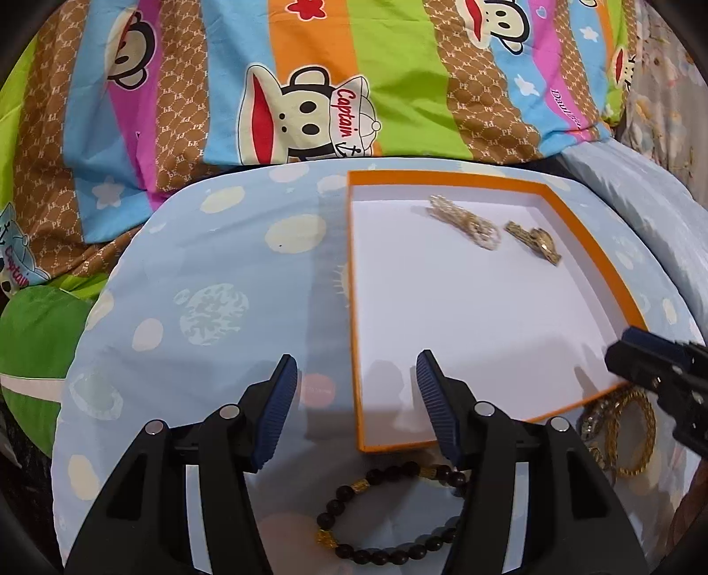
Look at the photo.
### please estimate depth for the point at (486, 479)
Round it.
Roughly 5 centimeters

### distance the point at (524, 295) and the point at (332, 214)
Round it.
Roughly 17 centimeters

### Please tell me the depth of the point at (524, 295) as seen from the camera. Round it.
Roughly 16 centimeters

### Calculate the distance from the point at (567, 315) to the point at (442, 499). Round it.
Roughly 15 centimeters

### At what distance from the camera does the point at (446, 431) appear? Round it.
Roughly 8 centimeters

### Camera-to-point at (442, 499) range? Round it.
Roughly 9 centimeters

